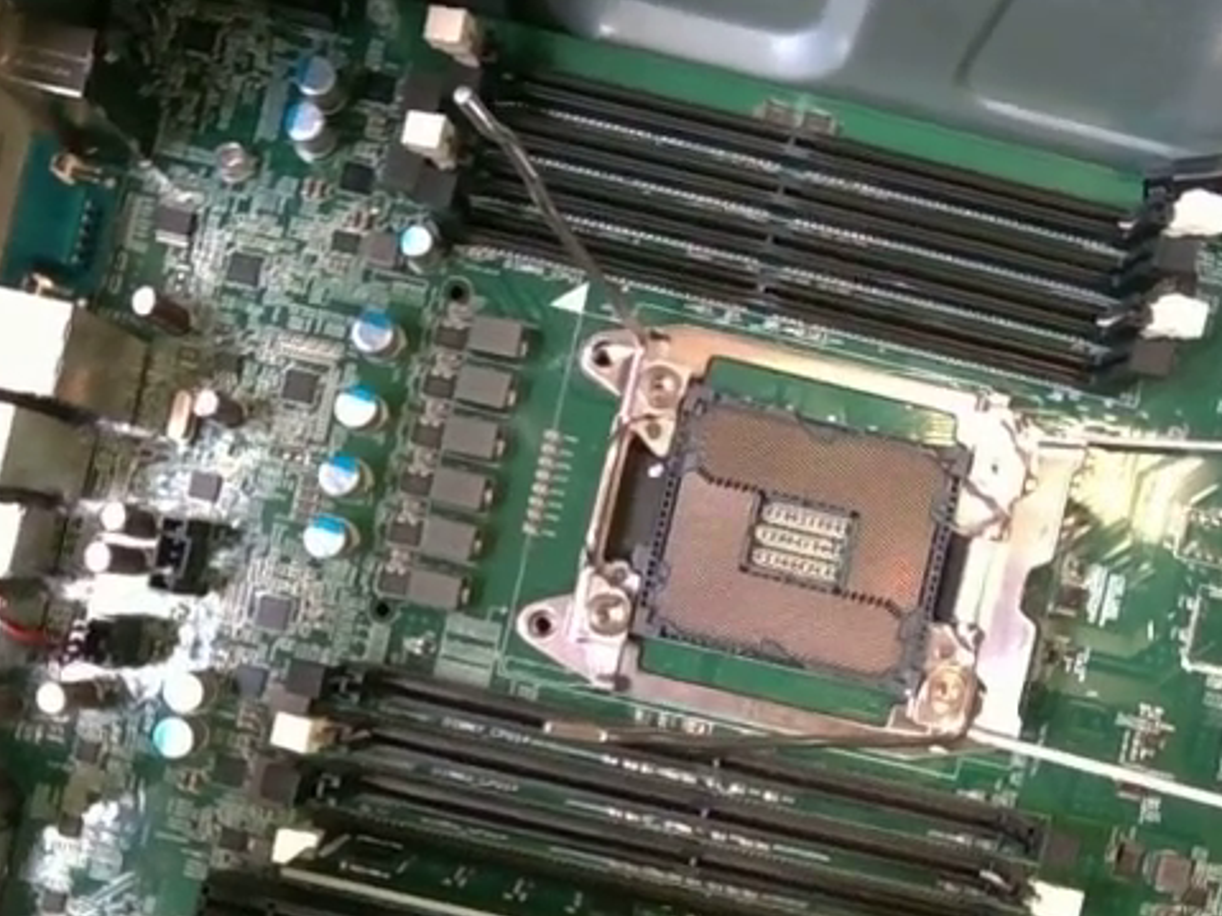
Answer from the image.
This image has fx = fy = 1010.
width of the CPU socket at column 835, row 547 in scene (cm) ... 8.5
the CPU socket at column 835, row 547 z-depth (cm) ... 20.6
Euclidean the CPU socket at column 835, row 547–the motherboard at column 937, row 613 (cm) ... 2.5
the motherboard camera range (cm) ... 20.5
